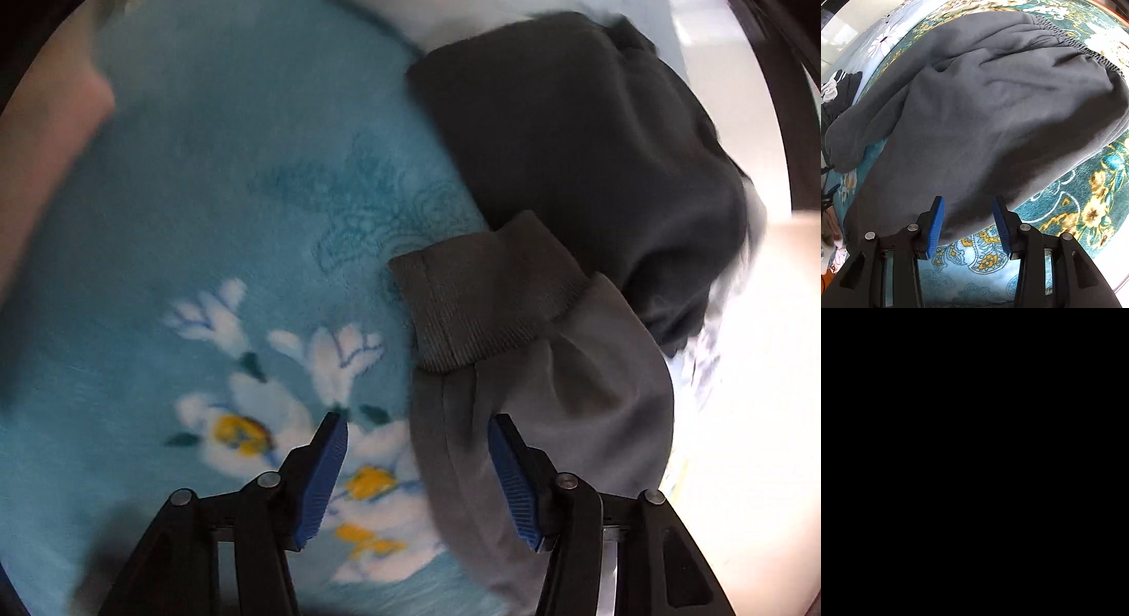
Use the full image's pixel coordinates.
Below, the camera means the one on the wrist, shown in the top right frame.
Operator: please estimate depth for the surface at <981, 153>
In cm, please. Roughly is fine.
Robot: That's 17 cm.
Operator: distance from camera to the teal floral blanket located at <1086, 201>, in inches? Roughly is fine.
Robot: That's 5 in.
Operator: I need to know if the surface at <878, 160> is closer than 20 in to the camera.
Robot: Yes
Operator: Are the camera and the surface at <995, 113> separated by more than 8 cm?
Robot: Yes
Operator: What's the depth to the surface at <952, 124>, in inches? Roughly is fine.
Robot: 7 in.
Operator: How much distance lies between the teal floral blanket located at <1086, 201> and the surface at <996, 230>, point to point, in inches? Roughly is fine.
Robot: Approximately 5 in.
